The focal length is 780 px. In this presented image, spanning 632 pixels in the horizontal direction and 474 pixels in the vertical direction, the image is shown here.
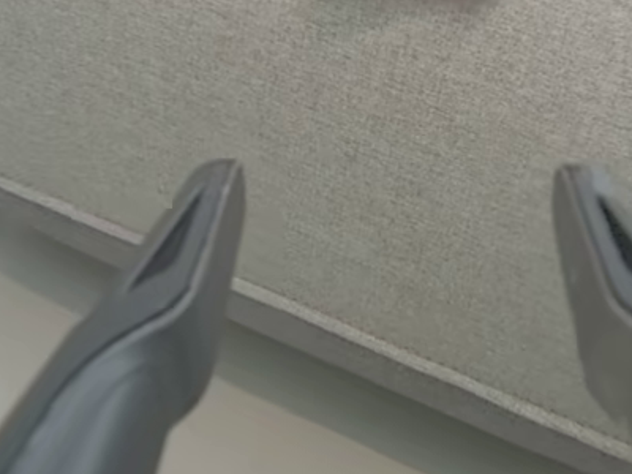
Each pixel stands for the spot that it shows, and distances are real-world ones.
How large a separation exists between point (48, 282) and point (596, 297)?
0.50 m

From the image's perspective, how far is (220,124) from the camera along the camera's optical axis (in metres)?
0.34

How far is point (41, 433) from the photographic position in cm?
7.1

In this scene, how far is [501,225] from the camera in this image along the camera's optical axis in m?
0.31

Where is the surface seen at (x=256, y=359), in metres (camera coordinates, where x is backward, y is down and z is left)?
(-0.517, 0.078, 0.036)

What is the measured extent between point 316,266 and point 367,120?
0.300ft

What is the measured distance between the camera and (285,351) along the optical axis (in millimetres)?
523

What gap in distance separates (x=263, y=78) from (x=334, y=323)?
0.459ft

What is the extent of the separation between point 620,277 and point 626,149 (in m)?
0.20

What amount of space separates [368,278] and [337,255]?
18 mm

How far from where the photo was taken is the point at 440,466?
48.1 cm

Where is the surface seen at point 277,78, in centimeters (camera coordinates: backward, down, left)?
(-31.0, -6.4, 1.5)

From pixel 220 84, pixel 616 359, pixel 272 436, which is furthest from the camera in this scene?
pixel 272 436

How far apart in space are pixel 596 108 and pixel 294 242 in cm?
15.3

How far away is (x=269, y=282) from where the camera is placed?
0.40 meters

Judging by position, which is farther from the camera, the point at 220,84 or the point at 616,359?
the point at 220,84

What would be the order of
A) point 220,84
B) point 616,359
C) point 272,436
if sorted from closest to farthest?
1. point 616,359
2. point 220,84
3. point 272,436

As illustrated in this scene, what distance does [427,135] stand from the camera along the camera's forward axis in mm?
297

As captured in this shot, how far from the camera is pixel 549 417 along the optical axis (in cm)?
37.5

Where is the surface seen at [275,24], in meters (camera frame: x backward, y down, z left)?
(-0.299, -0.083, 0.015)

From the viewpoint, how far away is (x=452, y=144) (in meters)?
0.29

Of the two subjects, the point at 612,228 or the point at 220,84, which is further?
the point at 220,84

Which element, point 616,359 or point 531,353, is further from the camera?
point 531,353
